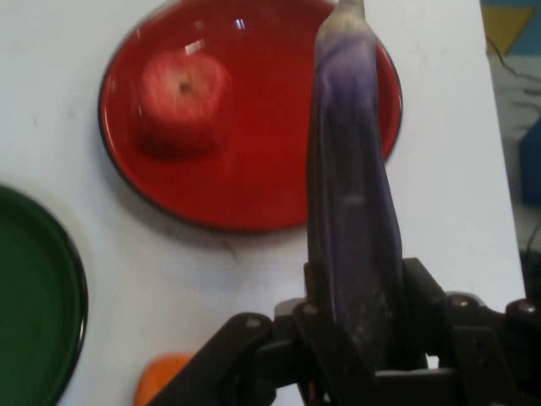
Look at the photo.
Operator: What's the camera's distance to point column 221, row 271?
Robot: ~0.392 m
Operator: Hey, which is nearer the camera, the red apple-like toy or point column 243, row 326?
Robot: point column 243, row 326
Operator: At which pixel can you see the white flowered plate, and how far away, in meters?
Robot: no white flowered plate in this image
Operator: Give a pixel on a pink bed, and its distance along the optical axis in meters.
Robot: no pink bed in this image
